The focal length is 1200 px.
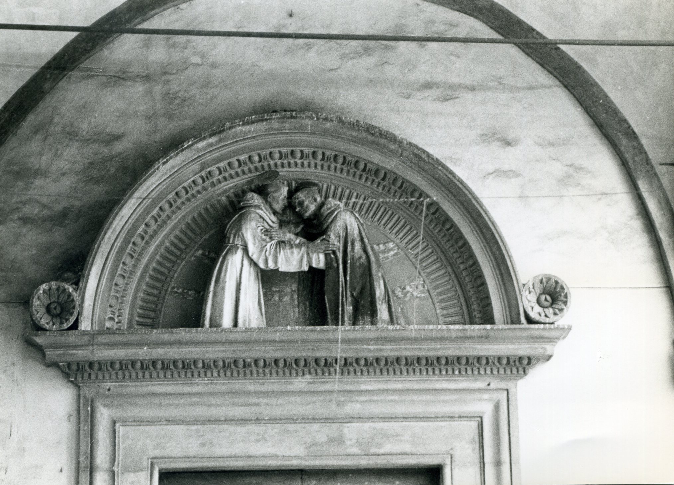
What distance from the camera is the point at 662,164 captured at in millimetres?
6234

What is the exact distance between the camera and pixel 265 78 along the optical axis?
616cm

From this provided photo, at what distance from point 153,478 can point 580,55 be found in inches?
120

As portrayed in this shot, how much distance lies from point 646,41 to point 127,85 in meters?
2.61

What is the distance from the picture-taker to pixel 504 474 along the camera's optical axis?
5703 mm

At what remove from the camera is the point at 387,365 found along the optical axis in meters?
5.73

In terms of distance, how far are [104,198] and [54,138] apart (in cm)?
41

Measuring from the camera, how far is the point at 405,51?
6.25 metres

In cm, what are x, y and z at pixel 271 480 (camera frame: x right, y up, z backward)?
(-31, -114, -577)

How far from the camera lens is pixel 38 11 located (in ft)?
20.1

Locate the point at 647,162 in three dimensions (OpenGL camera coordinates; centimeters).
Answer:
(160, 41, -620)

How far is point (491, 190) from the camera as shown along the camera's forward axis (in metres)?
6.12

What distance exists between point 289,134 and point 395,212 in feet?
2.16

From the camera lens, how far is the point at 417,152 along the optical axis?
19.4 feet

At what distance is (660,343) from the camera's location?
6000mm

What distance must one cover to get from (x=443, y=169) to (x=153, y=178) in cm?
141

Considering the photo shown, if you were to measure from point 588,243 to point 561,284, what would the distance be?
425mm

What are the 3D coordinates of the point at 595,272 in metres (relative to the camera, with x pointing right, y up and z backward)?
(1.31, -0.15, -6.07)
